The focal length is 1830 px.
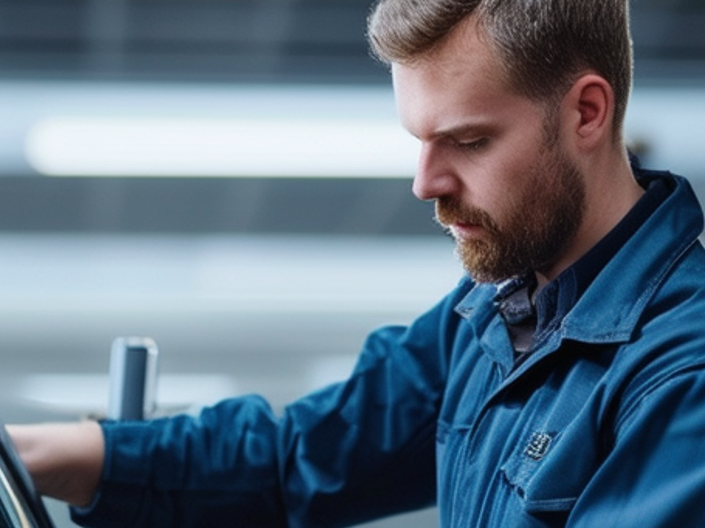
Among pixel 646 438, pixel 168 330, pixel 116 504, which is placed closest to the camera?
pixel 646 438

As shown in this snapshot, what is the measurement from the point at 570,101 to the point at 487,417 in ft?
0.95

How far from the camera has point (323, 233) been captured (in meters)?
5.75

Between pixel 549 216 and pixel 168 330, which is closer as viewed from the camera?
pixel 549 216

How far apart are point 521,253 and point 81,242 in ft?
14.2

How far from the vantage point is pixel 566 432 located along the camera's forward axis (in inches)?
57.0

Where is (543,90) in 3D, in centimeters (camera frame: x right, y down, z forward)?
(15, -14, 151)

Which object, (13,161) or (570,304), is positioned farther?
(13,161)

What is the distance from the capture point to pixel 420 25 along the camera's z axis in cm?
152

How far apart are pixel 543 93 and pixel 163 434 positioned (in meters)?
0.63

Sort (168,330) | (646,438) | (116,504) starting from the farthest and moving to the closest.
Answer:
(168,330) > (116,504) > (646,438)

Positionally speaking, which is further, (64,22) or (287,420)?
(64,22)

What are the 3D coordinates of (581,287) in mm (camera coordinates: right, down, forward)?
(195, 20, 1580)

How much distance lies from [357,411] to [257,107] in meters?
4.12

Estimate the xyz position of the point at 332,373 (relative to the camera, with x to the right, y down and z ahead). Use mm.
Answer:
(-63, 339, 5637)

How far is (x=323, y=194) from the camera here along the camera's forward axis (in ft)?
19.2

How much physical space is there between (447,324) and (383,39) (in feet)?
1.48

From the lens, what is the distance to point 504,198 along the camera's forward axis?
5.02 feet

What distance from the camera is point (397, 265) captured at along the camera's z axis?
18.8 feet

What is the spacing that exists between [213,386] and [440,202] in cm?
408

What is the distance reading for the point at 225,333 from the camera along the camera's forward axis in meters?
5.67

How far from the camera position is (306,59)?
19.7 ft

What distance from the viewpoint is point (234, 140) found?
5986 mm
